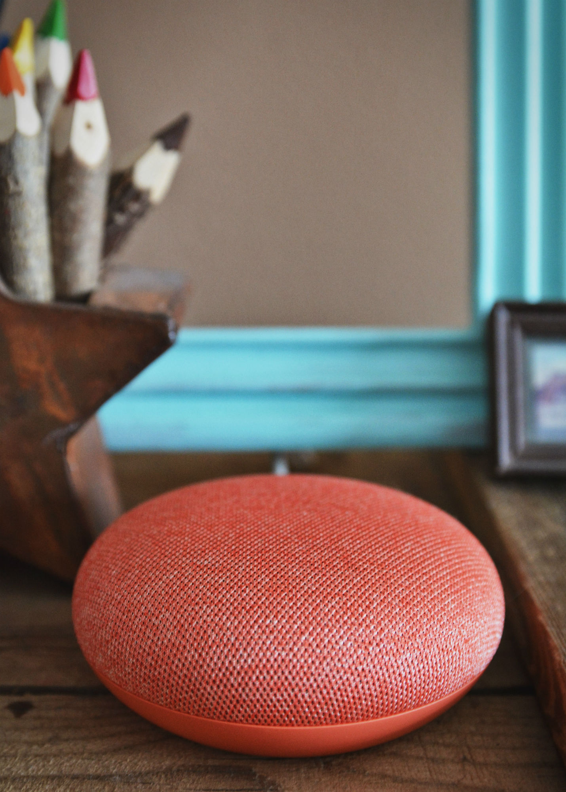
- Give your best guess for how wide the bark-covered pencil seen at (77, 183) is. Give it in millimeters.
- Around 17 millimeters, I'd say.
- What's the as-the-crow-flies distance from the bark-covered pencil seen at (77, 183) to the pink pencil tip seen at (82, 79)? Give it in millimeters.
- Roughly 30 millimeters.
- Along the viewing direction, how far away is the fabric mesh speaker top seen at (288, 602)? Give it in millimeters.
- 215 millimeters or so.
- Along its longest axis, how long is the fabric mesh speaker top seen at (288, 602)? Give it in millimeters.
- Around 102 millimeters, longest side.
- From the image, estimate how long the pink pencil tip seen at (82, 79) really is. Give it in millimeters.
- Approximately 14 millimeters.
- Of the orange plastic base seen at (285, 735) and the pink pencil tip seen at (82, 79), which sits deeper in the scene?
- the pink pencil tip
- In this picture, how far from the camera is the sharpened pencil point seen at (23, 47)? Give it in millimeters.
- About 264 millimeters from the camera.
